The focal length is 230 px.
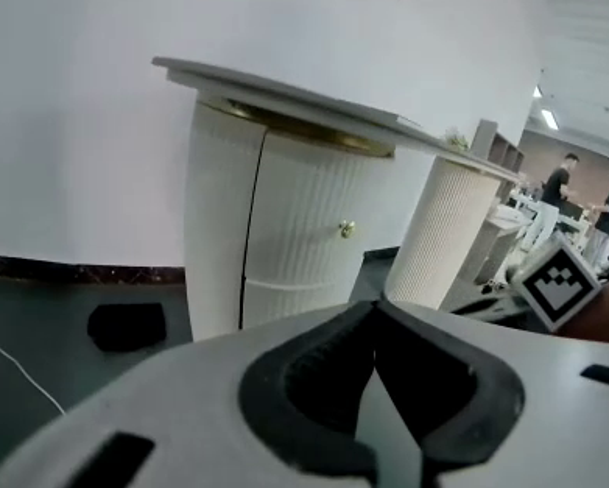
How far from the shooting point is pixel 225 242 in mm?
376

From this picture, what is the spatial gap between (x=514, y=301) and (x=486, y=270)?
79.00 inches

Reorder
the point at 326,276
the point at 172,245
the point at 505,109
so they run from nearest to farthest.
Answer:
the point at 326,276 → the point at 172,245 → the point at 505,109

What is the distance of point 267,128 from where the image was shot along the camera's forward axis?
266 mm

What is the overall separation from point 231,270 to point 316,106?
0.296 meters

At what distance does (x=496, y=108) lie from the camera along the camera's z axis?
1133 mm

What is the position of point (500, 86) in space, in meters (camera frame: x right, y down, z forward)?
(1.369, -1.095, 1.030)

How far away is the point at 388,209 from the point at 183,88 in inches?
42.98

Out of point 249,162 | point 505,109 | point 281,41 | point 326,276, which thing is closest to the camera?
point 249,162

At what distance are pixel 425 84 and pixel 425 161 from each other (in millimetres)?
452

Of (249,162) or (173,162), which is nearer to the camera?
(249,162)

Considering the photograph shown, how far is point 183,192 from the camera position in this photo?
76.3 cm

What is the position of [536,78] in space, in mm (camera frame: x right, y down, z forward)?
(2202, -1538, 1163)

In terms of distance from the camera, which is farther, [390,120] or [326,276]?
[326,276]

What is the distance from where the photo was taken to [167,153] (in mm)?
674

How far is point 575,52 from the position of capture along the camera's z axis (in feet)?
3.125

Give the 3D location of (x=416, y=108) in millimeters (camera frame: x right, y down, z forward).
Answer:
(514, -641, 898)

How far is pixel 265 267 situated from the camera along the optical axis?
14.90 inches

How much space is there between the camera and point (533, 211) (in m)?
2.658

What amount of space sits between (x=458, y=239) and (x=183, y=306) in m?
1.075

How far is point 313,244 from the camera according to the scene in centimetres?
36.0

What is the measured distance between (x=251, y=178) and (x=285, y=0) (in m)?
0.674

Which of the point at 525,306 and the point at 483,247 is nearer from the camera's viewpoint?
the point at 525,306
